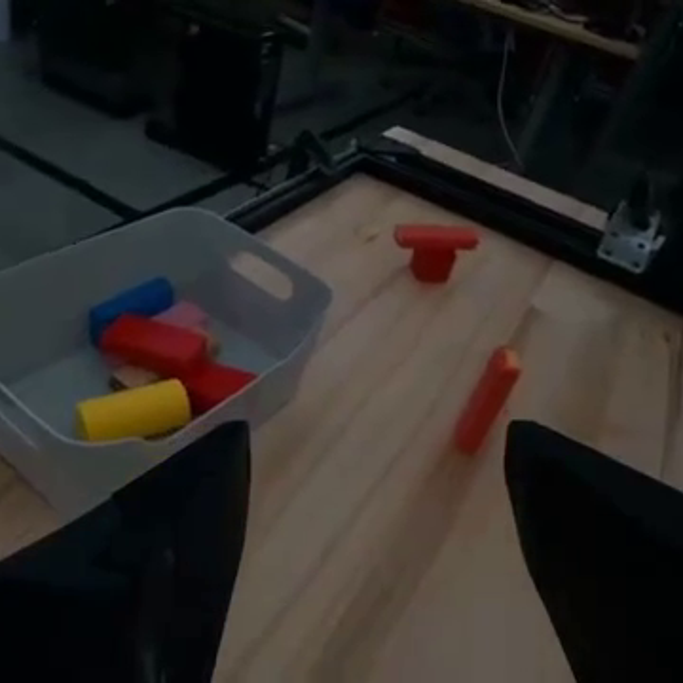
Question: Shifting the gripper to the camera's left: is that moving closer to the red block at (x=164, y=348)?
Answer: yes

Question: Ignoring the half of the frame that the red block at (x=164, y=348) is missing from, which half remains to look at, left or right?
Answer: left

